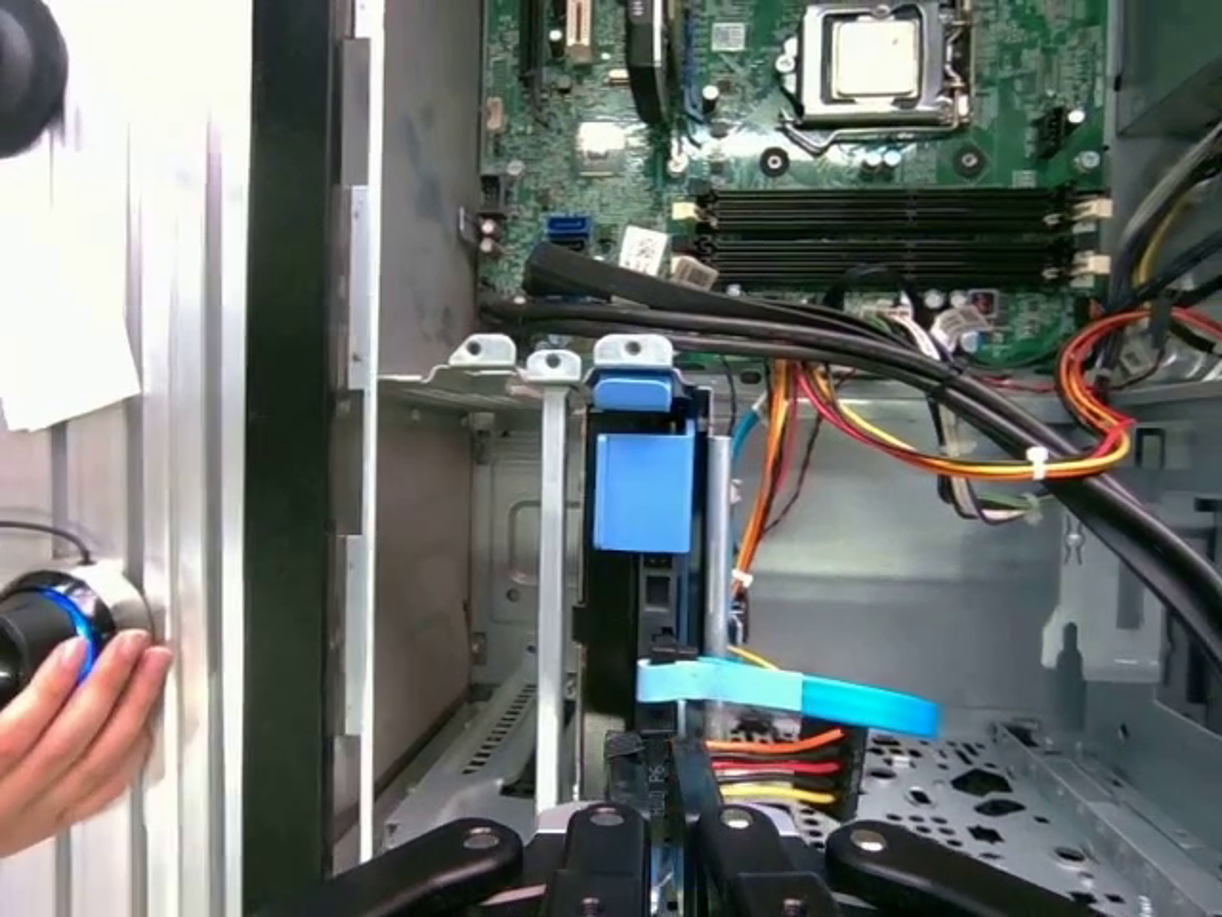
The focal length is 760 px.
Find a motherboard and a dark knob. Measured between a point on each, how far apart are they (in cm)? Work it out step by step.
Motherboard: at (760, 148), depth ~ 30.2 cm
Dark knob: at (31, 42), depth ~ 34.8 cm
Difference across the image ~ 33.6 cm
Depth difference = 34.8 - 30.2 = 4.6 cm
Distance = sqrt(difference across the image**2 + depth difference**2) = sqrt(33.6**2 + 4.6**2) = 33.9 cm
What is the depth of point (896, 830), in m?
0.11
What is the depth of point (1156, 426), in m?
0.26
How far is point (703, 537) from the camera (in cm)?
17.8
